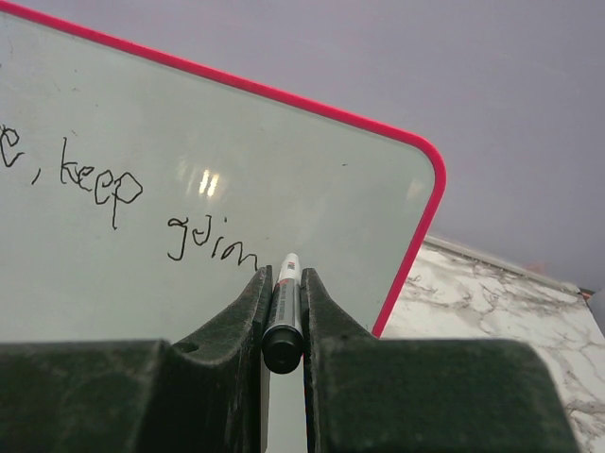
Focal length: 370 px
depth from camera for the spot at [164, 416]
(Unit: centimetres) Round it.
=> 4
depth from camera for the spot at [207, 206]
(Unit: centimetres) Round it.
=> 22
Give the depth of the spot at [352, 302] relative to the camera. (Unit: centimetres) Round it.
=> 23
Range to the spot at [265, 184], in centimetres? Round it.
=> 21
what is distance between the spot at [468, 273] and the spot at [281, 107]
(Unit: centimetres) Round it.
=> 50
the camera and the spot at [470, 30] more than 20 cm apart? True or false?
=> true
